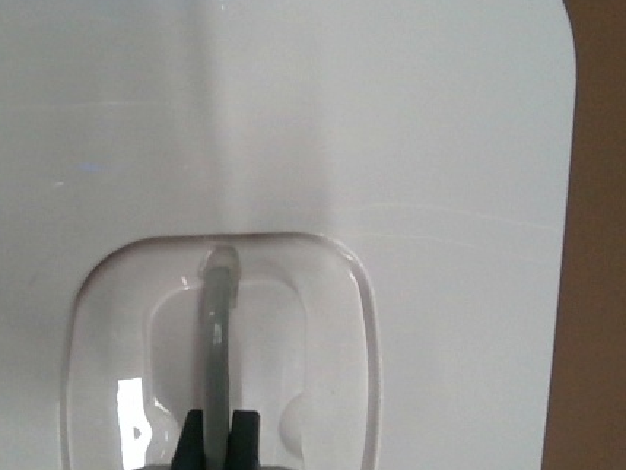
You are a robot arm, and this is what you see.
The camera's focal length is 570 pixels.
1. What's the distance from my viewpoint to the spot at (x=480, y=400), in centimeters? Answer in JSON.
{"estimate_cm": 18.7}
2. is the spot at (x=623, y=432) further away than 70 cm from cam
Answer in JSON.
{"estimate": false}
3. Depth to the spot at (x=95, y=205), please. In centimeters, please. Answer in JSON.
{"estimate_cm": 15.0}
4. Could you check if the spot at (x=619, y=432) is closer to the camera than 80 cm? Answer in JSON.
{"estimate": true}
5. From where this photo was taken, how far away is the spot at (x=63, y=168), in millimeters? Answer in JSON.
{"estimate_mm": 147}
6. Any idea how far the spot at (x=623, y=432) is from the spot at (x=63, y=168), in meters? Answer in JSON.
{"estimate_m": 0.500}
